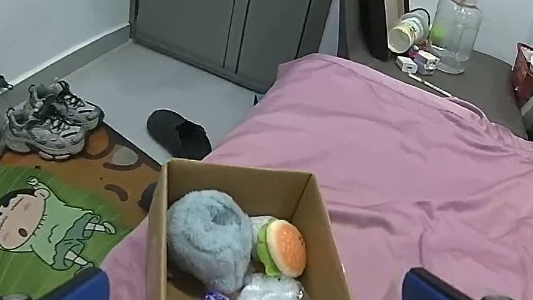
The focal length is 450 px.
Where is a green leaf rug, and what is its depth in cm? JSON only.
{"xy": [21, 232], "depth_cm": 97.8}
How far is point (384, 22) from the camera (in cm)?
95.4
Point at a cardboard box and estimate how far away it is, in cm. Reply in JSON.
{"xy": [263, 191], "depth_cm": 47.2}
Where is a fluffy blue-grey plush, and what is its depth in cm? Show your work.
Location: (207, 230)
Opposite edges: (209, 190), (209, 289)
Size in pixels = 289 - 190 = 99 px
True size ≈ 9.5 cm
Depth = focal length · true size / size in pixels = 450 · 9.5 / 99 = 43.2 cm
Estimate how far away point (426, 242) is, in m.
0.54
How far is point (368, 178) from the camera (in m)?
0.61
